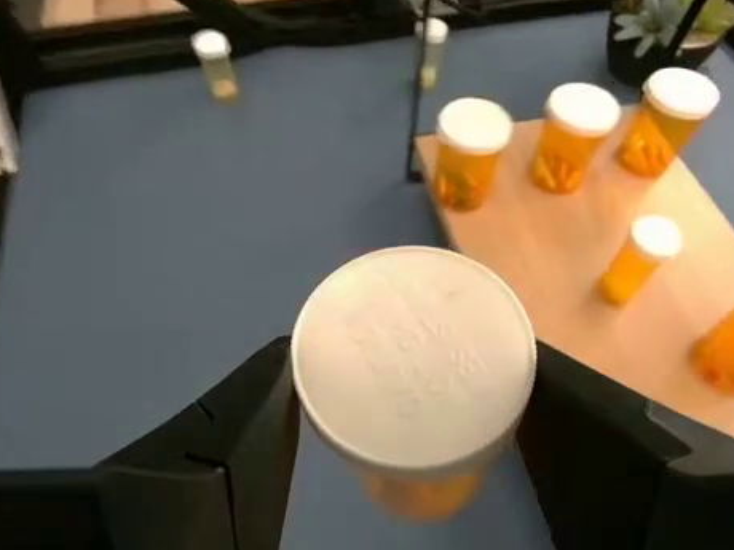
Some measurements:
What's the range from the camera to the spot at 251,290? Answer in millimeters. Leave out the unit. 382
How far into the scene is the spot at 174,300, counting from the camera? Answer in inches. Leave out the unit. 14.8
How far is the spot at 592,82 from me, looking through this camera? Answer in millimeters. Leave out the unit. 502
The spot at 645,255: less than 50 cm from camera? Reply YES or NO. YES.
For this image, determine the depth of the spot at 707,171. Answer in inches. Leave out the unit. 17.6
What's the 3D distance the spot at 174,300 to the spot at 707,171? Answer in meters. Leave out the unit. 0.453
